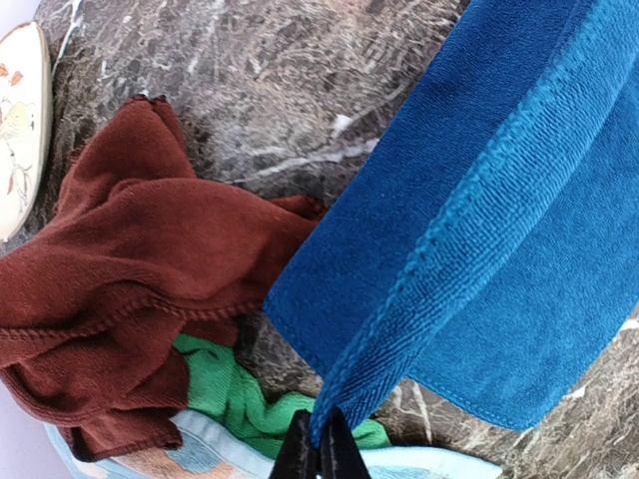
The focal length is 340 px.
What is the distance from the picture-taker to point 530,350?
12.3 centimetres

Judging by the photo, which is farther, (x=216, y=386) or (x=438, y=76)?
(x=216, y=386)

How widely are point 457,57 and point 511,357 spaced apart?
0.414 feet

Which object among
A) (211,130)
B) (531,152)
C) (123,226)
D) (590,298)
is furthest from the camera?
(211,130)

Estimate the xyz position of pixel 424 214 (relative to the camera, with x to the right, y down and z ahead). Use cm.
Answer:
(3.7, -0.9, 10.7)

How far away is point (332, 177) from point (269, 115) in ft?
0.15

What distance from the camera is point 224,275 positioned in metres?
0.15

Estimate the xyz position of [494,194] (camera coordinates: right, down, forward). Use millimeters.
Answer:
(46, -12, 76)

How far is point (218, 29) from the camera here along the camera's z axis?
0.16m

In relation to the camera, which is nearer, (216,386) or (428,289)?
(428,289)

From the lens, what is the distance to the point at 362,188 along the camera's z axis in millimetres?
123

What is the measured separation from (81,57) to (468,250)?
28.0 centimetres

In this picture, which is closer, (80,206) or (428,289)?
(428,289)

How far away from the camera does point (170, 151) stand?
0.16m

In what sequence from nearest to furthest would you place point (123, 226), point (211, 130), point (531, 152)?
point (531, 152), point (123, 226), point (211, 130)

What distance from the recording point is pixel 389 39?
0.452 feet

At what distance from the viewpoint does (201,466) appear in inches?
5.80

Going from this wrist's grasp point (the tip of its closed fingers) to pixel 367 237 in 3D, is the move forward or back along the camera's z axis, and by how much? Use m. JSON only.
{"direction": "forward", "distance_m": 0.024}

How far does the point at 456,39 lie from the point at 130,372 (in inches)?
7.66

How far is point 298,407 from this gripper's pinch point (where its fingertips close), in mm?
79

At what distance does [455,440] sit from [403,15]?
22.0 cm

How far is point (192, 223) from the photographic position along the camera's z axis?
15.2 centimetres

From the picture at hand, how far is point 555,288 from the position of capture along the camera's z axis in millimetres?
115

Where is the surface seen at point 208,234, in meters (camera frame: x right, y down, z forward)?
(-0.047, -0.003, 0.152)

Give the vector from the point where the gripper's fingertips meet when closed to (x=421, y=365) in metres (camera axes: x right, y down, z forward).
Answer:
(0.045, -0.001, 0.041)

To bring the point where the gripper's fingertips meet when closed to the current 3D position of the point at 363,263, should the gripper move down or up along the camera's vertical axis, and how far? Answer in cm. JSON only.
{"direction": "up", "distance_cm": 4.6}

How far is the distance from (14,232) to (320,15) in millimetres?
271
